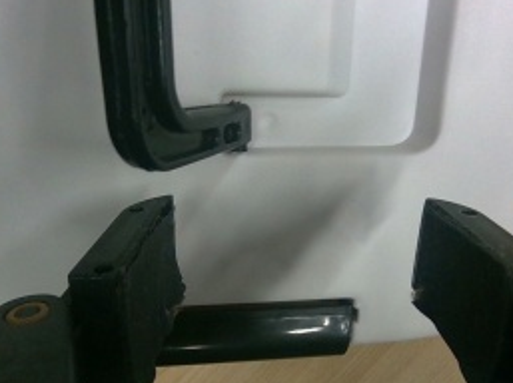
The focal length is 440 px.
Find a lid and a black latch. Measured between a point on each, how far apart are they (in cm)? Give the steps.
Lid: at (14, 126), depth ≈ 10.7 cm
Black latch: at (258, 330), depth ≈ 12.7 cm
Difference in the image plane ≈ 8.2 cm
Depth difference = 12.7 - 10.7 = 2.0 cm
Distance = √(difference in the image plane² + depth difference²) = √(8.2² + 2.0²) = 8.4 cm
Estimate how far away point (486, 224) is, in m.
0.085
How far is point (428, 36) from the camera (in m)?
0.114
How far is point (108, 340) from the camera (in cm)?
6.9
